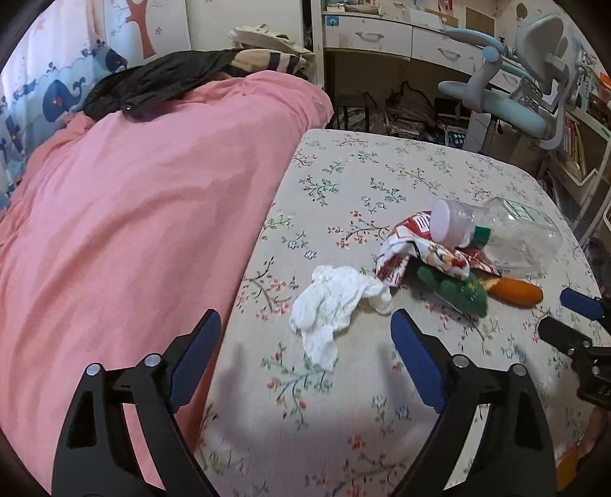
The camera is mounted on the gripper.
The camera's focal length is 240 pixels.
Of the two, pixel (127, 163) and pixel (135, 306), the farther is pixel (127, 163).
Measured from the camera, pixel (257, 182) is twenty-six centimetres away.
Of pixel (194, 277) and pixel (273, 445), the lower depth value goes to pixel (273, 445).
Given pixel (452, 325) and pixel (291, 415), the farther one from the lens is pixel (452, 325).
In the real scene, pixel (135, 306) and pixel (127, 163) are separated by nineteen centimetres, point to point.
